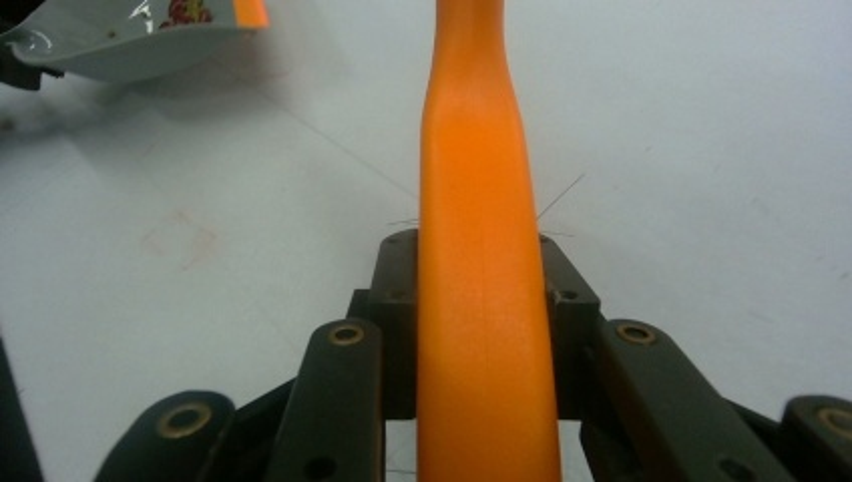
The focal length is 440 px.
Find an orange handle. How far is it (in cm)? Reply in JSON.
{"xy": [487, 398], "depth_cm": 7.0}
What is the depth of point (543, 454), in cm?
6.7
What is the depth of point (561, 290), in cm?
8.1
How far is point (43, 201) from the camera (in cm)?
28.5
